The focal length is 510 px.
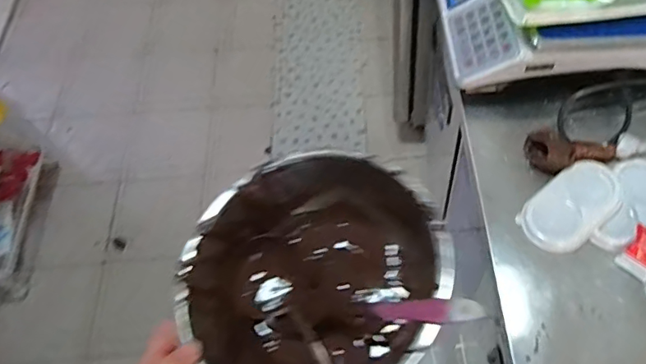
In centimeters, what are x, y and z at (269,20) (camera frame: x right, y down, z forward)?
(-18.3, -58.9, 188.2)

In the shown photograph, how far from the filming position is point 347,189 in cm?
50.5

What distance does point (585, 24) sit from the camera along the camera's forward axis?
0.623 meters

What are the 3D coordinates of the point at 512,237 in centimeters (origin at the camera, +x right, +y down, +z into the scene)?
(25.0, 7.1, 64.9)

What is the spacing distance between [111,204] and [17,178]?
23.6 centimetres

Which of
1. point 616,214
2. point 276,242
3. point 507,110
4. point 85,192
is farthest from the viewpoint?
point 85,192

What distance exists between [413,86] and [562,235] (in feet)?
2.563

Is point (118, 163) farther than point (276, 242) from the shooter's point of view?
Yes

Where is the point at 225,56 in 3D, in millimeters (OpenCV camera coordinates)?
(-322, -439, 1821)

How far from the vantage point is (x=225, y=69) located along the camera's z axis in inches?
70.07

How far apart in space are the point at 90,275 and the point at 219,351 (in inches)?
48.40

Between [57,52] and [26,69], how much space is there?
10.8cm

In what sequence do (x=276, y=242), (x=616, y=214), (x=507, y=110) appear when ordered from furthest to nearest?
(x=507, y=110), (x=616, y=214), (x=276, y=242)

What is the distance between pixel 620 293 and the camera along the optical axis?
0.592 meters

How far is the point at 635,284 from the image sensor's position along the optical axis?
1.945 feet

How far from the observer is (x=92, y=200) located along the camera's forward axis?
1644mm

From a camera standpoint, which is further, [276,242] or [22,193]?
[22,193]

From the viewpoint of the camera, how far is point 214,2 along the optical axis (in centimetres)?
195.4

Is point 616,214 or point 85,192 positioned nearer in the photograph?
point 616,214

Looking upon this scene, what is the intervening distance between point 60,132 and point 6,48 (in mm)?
417

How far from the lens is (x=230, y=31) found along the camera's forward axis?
6.143ft

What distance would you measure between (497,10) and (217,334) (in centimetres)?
56.7

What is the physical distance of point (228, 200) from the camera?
45.5cm
